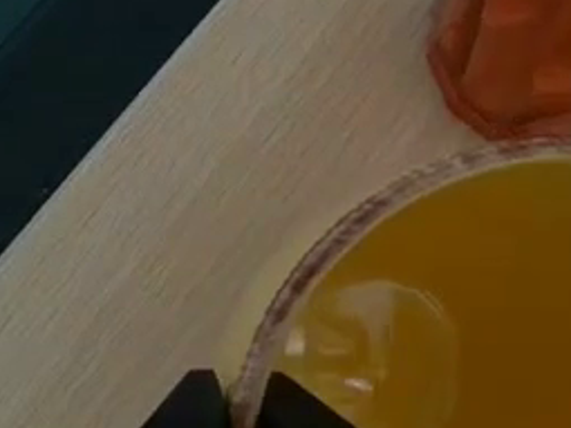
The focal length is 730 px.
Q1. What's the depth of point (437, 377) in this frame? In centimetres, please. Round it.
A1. 15 centimetres

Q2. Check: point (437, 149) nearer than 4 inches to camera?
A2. no

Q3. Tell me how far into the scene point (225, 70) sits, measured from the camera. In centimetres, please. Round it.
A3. 21 centimetres

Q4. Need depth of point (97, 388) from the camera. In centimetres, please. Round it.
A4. 19 centimetres

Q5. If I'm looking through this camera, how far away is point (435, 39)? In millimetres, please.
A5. 212 millimetres

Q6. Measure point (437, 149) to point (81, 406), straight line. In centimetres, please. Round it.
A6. 12 centimetres

